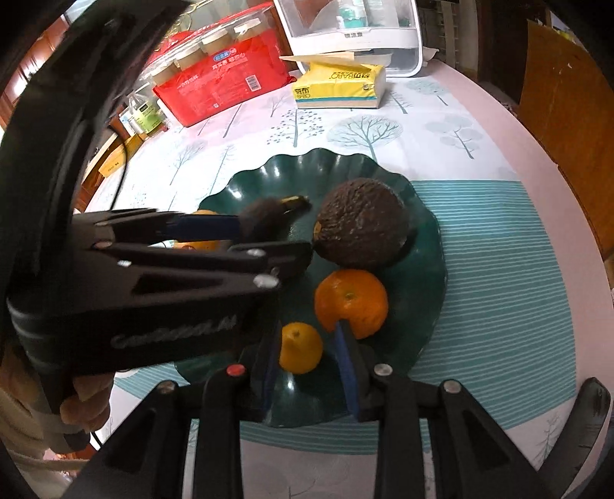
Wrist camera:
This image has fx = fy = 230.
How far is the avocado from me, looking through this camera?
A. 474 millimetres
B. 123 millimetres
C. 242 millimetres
B
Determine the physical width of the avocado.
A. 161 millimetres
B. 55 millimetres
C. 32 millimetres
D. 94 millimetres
B
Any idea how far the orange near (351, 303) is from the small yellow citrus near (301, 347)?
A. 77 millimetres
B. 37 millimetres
B
